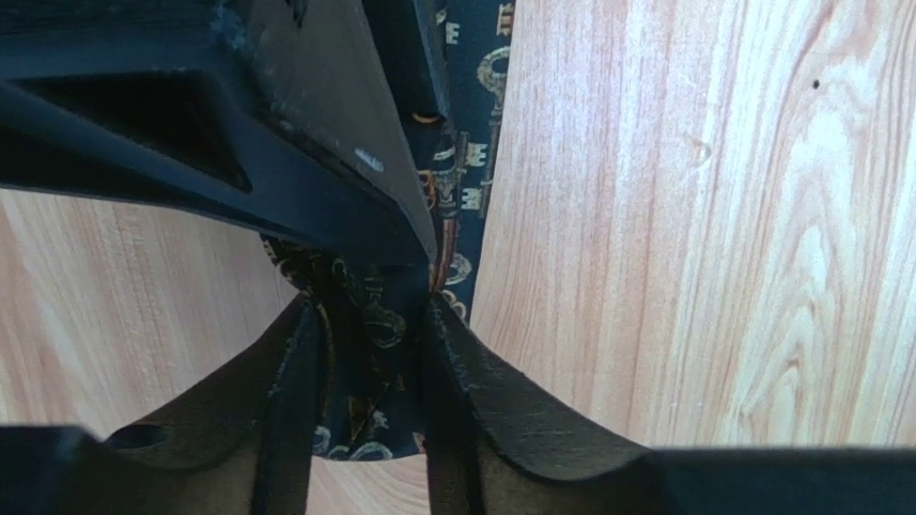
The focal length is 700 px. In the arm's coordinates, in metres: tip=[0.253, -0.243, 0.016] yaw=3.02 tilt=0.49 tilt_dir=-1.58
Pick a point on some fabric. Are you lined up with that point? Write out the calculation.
Fabric: pixel (368, 296)
Going straight down, the gripper lands at: (371, 307)
Error right in the picture ≈ 0.000 m
Error up in the picture ≈ 0.013 m
Picture right, in the arm's axes = (cos(yaw), sin(yaw)) = (cos(3.02), sin(3.02)) = (-0.993, 0.121)
Picture up, in the arm's axes = (-sin(yaw), cos(yaw)) = (-0.121, -0.993)
Move = error right × picture right + error up × picture up = 0.000 × (-0.993, 0.121) + 0.013 × (-0.121, -0.993) = (-0.002, -0.013) m
New position = tip + move = (0.253, -0.243) + (-0.002, -0.013) = (0.251, -0.256) m
Length of the move = √((-0.002)² + (-0.013)²) = 0.013 m
Lined up (within 0.02 m)? 0.013 < 0.02, so yes
